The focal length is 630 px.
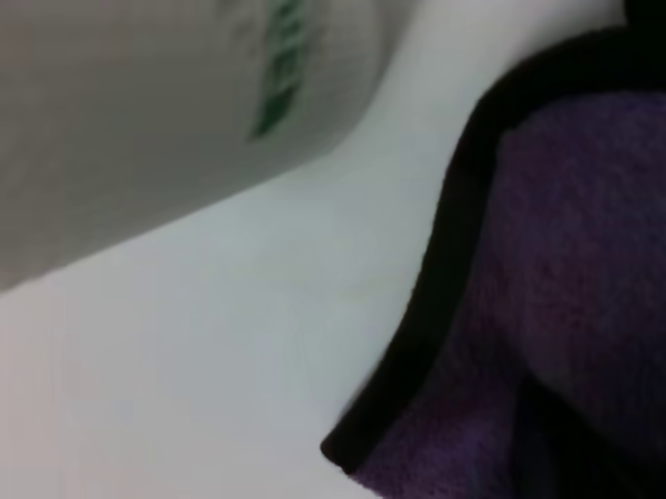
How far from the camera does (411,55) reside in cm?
12.3

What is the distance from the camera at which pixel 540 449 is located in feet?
0.32

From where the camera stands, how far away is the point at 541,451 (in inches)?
3.85

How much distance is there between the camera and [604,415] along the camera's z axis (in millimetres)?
109

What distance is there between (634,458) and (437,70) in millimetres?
79

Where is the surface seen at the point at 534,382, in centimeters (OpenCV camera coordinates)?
(3.8, 2.3, 11.6)

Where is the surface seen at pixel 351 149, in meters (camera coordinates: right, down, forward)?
(0.005, -0.022, 0.131)

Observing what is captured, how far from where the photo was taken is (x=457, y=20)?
0.390 ft

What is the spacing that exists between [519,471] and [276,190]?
0.07 m

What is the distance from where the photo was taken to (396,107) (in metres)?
0.13

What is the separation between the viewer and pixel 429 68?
122 millimetres

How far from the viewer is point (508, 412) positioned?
0.389 ft

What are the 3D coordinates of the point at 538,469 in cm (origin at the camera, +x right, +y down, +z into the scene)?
(3.1, 3.2, 9.4)

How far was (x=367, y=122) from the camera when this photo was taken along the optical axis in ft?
0.42
